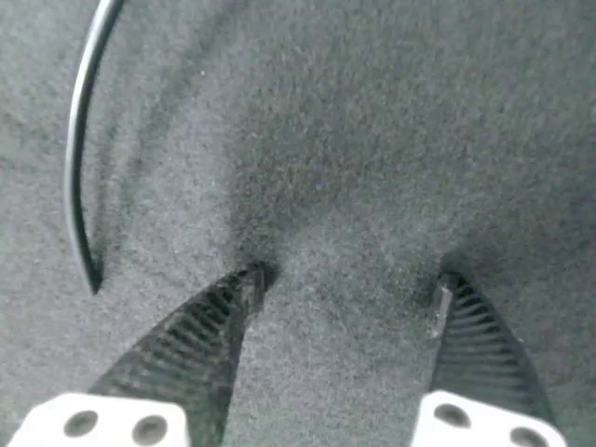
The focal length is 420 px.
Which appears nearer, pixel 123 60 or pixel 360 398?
pixel 123 60

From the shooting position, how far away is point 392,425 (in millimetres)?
139

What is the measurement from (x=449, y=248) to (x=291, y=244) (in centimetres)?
4.1

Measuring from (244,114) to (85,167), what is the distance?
43 millimetres

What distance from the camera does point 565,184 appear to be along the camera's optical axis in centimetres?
10.1

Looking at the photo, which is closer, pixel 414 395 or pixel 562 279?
pixel 562 279

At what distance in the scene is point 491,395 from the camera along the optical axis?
0.08m

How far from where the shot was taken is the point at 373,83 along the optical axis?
0.09 metres

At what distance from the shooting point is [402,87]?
0.09m

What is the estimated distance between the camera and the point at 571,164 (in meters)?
0.10

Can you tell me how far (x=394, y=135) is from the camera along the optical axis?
9.8 centimetres

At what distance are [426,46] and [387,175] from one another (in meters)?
0.03

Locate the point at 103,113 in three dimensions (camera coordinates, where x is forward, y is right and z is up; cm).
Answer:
(10.0, -4.4, 2.5)

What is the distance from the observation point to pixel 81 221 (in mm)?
110

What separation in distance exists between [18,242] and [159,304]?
0.04 metres

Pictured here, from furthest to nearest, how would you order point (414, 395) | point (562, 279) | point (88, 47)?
point (414, 395)
point (562, 279)
point (88, 47)

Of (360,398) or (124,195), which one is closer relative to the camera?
(124,195)

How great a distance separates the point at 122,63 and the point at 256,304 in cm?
6.6

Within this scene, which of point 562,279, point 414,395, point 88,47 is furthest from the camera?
point 414,395

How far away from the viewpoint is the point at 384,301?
0.12 metres

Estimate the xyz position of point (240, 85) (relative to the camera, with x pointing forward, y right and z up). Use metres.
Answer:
(0.095, -0.012, 0.030)

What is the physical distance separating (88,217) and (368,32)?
8.3 centimetres

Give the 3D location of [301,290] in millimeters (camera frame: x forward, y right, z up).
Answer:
(118, 2, -20)
